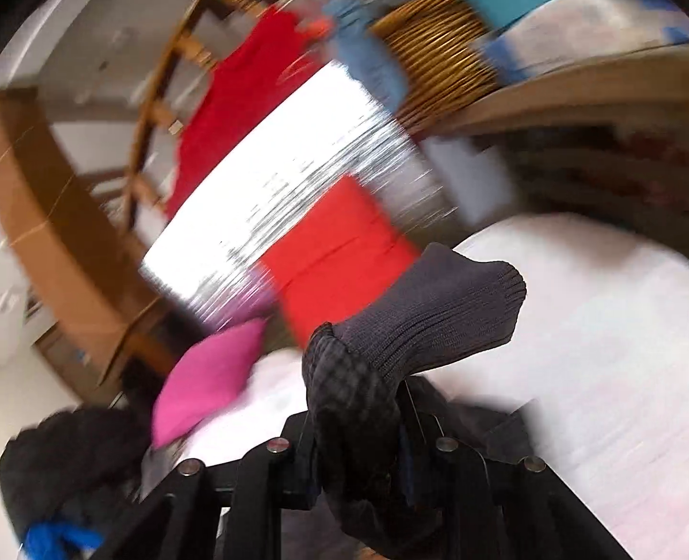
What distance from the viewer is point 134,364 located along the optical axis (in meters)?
0.872

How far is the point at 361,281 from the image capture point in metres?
0.733

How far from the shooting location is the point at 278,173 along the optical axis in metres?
0.846

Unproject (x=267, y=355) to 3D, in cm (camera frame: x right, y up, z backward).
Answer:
(-21.5, -20.6, -77.3)

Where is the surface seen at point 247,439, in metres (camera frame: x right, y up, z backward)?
(-0.227, -0.358, -0.575)

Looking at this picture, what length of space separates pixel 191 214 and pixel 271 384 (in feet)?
2.069

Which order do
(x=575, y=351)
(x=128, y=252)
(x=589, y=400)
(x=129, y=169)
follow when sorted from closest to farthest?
1. (x=589, y=400)
2. (x=575, y=351)
3. (x=129, y=169)
4. (x=128, y=252)

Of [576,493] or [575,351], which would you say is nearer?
[576,493]

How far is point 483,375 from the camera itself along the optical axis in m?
0.313

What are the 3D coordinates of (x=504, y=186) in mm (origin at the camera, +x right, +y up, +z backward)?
(519, 322, -837)

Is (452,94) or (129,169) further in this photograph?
(129,169)

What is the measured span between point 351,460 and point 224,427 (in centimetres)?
68.3

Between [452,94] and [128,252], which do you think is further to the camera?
[128,252]

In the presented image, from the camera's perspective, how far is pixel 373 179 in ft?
2.757

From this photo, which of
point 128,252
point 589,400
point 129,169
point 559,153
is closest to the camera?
point 589,400

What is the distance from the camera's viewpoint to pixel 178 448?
652 millimetres

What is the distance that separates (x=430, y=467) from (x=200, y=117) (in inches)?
41.93

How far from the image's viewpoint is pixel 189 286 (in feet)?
3.261

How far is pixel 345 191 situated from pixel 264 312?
51.4 cm

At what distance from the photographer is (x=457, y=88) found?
394mm

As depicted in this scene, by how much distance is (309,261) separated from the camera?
828mm

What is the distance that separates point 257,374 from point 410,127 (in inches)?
26.68

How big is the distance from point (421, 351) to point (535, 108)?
0.366 m
